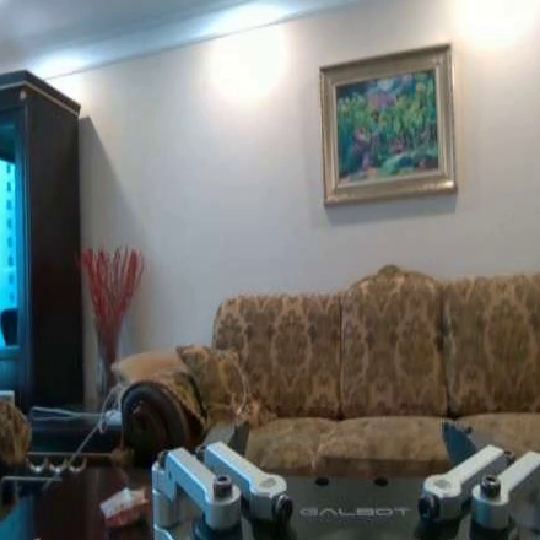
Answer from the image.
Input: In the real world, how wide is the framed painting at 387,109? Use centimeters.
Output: About 77.5 centimeters, judging by the image.
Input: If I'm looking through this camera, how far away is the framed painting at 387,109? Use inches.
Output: 93.8 inches, roughly.
